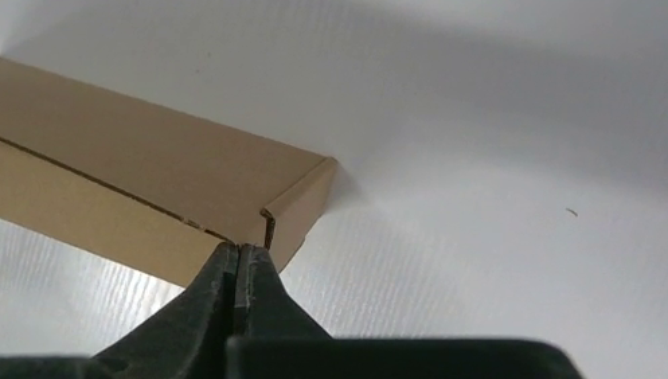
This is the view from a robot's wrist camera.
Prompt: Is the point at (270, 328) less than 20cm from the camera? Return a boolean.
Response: True

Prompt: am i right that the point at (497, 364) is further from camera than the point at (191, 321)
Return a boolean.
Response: False

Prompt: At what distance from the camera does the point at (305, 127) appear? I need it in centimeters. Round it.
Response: 29cm

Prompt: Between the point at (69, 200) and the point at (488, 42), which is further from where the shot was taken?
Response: The point at (488, 42)

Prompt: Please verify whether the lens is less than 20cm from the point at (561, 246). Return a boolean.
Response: False

